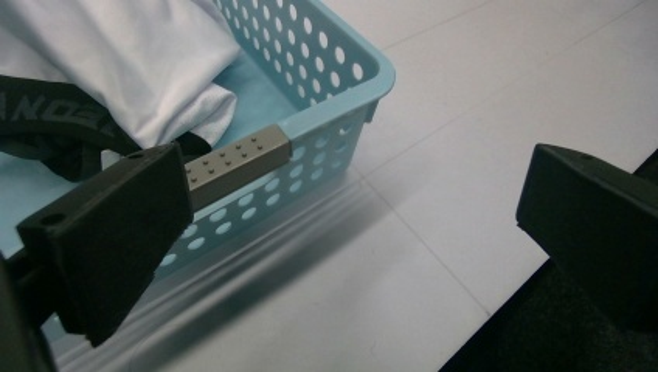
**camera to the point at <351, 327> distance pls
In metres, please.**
0.170

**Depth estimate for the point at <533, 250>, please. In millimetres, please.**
200

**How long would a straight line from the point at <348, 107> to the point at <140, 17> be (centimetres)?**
15.1

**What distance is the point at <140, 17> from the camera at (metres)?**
0.198

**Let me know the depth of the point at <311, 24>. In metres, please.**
0.183

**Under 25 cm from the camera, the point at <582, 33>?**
no

